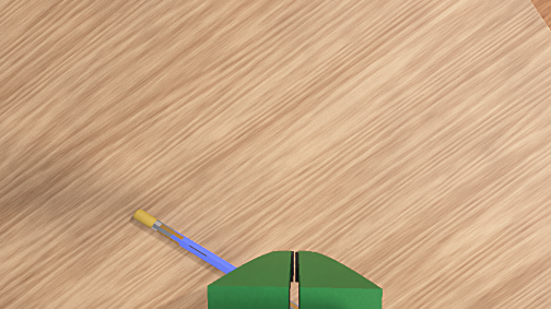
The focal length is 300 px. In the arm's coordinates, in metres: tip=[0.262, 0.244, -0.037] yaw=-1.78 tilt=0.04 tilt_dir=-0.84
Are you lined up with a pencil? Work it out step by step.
Pencil: pixel (191, 246)
Going straight down, the gripper lands at: (293, 220)
Offset right in the picture ≈ -0.065 m
Offset up in the picture ≈ -0.015 m
Picture right, in the arm's axes = (cos(yaw), sin(yaw)) = (cos(-1.78), sin(-1.78)) = (-0.208, -0.978)
Picture up, in the arm's axes = (-sin(yaw), cos(yaw)) = (0.978, -0.208)
Move = offset right · picture right + offset up · picture up = -0.065 · (-0.208, -0.978) + (-0.015) · (0.978, -0.208) = (-0.001, 0.067) m
Goal = tip + move = (0.262, 0.244) + (-0.001, 0.067) = (0.261, 0.311) m
Length of the move = √((-0.001)² + 0.067²) = 0.067 m
Lined up (within 0.02 m)? 0.067 ≥ 0.02, so no
